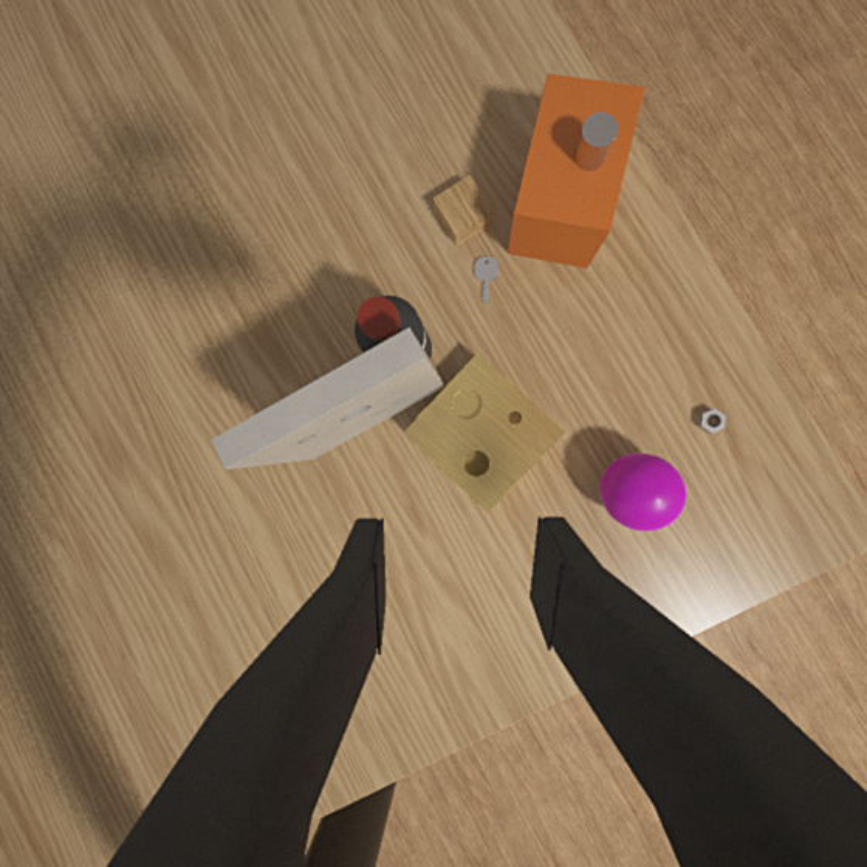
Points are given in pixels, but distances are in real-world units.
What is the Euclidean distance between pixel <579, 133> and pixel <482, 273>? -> about 0.13 metres
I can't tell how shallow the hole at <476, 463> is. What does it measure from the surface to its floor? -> about 0.02 metres
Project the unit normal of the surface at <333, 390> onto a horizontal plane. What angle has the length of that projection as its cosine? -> about 90°
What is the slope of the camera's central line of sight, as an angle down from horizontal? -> about 84°
